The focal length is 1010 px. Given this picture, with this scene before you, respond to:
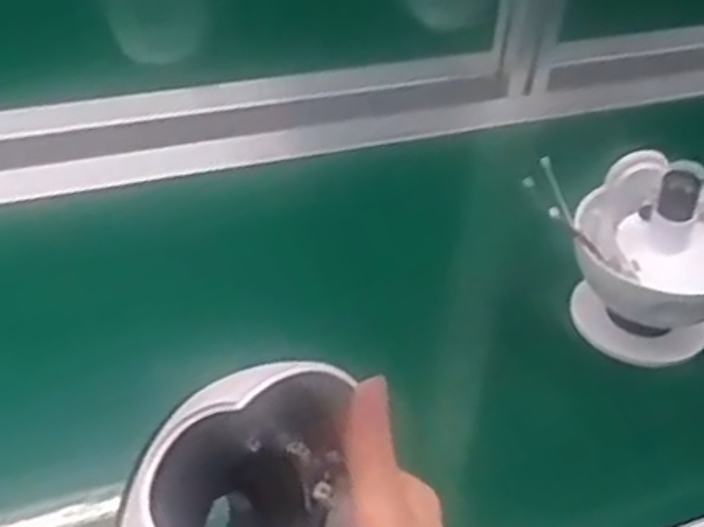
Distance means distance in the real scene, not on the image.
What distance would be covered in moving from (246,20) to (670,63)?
0.619 metres

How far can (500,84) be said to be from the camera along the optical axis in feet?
2.948

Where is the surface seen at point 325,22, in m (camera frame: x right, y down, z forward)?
(-0.032, -0.307, 1.330)

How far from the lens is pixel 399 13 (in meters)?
1.267

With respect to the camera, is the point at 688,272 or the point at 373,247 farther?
the point at 373,247

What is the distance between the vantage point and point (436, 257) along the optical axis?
0.989 meters

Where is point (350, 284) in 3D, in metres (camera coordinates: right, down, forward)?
(-0.001, 0.021, 0.994)

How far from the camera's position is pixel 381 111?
936 mm

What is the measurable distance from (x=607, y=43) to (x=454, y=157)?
56.2 centimetres

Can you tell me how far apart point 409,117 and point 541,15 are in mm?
147

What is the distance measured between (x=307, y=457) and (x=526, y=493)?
3.807ft

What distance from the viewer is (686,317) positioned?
2.016ft

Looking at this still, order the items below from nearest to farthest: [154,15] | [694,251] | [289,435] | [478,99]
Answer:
[289,435] → [694,251] → [478,99] → [154,15]

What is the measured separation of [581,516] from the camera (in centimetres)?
147.7

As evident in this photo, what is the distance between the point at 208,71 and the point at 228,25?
0.089m

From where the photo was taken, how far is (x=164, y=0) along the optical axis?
1.102 meters

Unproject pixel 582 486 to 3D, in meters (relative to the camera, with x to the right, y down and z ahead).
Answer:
(0.334, 0.323, 1.428)

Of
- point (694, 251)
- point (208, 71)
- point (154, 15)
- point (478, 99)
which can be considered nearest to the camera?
point (694, 251)

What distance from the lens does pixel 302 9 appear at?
1.333 meters

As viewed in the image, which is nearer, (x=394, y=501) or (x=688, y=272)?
(x=394, y=501)

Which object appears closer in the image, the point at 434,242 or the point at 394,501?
the point at 394,501

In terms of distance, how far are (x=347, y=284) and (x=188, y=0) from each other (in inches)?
14.26

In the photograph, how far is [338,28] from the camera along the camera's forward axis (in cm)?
132.5
